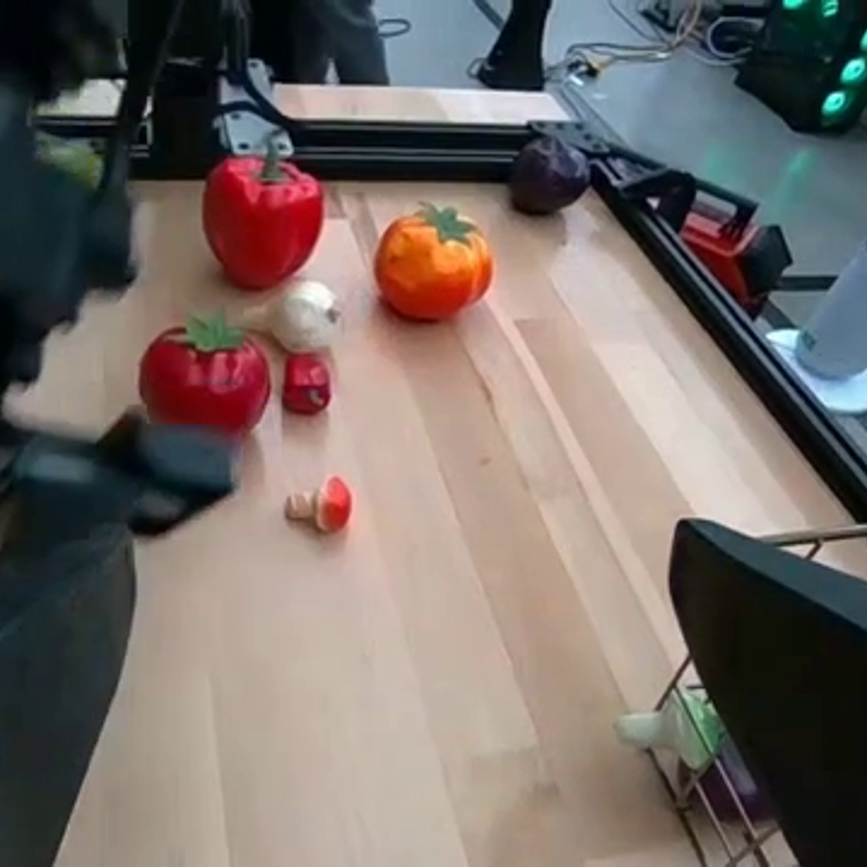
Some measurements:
The mushroom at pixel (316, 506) or the tomato at pixel (434, 251): which is closer to the fingertips of the gripper? Format: JSON
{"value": "mushroom"}
To get the garlic bulb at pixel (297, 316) to the horizontal middle of the wrist-camera image, which way does it need to be moved sideways? Format: JSON
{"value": "right"}
Starting from the red pepper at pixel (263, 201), which way in the image do you go to reach the mushroom: up or down? Format: JSON
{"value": "down"}
Given that the tomato at pixel (434, 251) won't move, must the red pepper go left or right to reach it? Format: JSON
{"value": "right"}
